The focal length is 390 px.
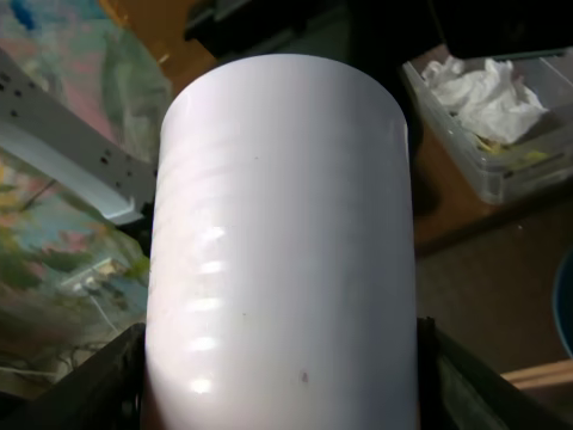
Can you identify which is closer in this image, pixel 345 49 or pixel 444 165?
pixel 345 49

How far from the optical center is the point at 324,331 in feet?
0.233

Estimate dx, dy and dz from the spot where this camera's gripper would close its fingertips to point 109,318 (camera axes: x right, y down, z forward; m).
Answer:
(-0.784, 0.425, 1.587)

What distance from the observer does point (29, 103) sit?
0.317m

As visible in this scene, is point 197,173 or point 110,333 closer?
point 197,173

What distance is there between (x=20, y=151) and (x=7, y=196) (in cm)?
99.5

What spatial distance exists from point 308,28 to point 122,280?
5.166 ft

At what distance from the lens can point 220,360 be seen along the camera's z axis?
7.0 cm

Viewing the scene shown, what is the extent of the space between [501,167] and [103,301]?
1603 millimetres

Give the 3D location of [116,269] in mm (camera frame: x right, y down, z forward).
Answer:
(-658, 210, 1465)

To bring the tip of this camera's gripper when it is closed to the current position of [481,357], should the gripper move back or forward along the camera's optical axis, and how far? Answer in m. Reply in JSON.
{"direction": "forward", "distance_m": 0.269}

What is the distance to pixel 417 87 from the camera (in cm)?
46.9

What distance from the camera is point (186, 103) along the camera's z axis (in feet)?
0.302

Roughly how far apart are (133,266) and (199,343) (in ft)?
5.031

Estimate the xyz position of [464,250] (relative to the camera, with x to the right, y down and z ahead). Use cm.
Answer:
(18.9, 3.7, 42.0)

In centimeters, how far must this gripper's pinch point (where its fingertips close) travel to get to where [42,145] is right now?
32.3

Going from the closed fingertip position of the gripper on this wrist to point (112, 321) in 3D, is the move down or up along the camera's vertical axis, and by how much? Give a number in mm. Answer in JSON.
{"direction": "down", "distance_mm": 447}

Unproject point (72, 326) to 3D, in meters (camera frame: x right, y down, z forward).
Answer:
(-0.943, 0.491, 1.652)

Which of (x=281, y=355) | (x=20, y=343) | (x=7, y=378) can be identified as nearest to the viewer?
(x=281, y=355)

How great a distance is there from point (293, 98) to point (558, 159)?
0.394 metres

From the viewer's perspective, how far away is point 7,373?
1464mm

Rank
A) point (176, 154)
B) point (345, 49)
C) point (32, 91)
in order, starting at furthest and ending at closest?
point (32, 91), point (345, 49), point (176, 154)

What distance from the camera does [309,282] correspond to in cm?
7.3

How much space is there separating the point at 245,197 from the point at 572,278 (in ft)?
1.212

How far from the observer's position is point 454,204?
1.492 ft

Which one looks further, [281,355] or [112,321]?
[112,321]

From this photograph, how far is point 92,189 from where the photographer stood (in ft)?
1.216
